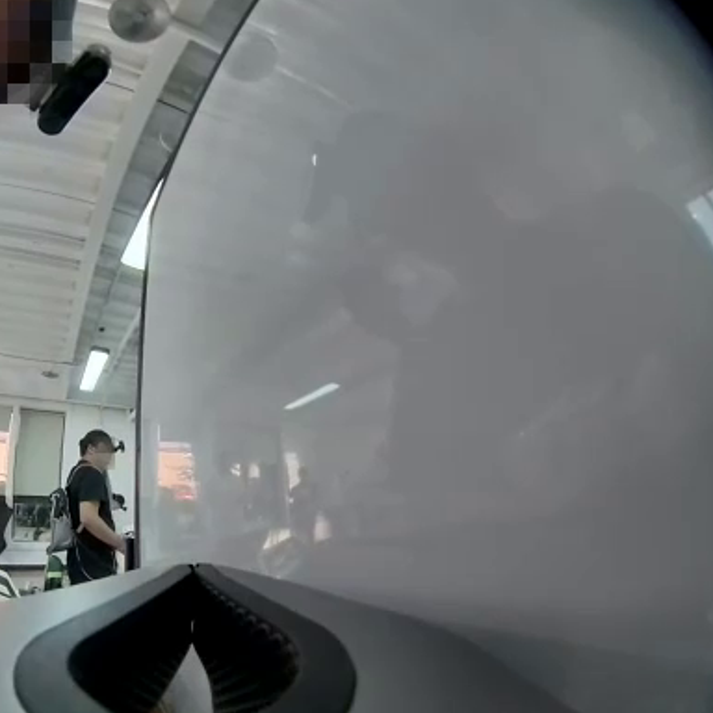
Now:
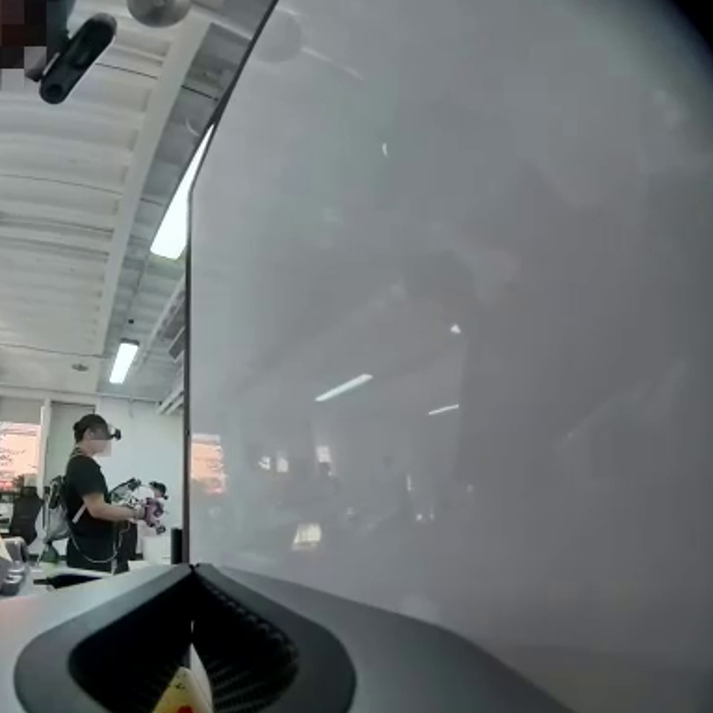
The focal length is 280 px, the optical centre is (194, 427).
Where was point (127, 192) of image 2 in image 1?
[100, 202]
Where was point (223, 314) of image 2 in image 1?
[167, 345]
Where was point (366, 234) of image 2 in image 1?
[268, 292]
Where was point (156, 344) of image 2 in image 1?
[127, 352]
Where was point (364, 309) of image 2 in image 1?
[261, 361]
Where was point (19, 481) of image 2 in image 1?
out of view
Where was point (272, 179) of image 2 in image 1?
[209, 222]
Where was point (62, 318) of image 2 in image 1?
[33, 324]
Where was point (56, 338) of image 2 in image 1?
[27, 345]
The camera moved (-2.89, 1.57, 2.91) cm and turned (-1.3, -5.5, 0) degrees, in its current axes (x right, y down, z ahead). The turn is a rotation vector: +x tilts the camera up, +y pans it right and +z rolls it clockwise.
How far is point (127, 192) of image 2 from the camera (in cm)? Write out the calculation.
In image 1: (100, 202)
Lens distortion: too large to triangulate
Estimated depth ≈ 116.8 cm
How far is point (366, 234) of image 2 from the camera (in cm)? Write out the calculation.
In image 1: (268, 292)
Lens distortion: too large to triangulate
Estimated depth ≈ 10.7 cm
